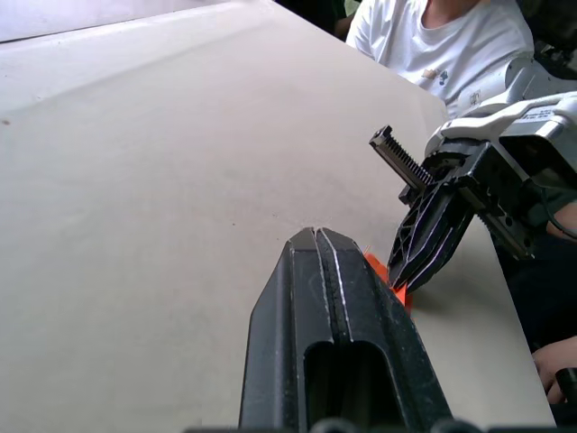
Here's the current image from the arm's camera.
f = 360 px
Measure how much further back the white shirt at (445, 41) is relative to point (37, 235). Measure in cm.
61.2 cm

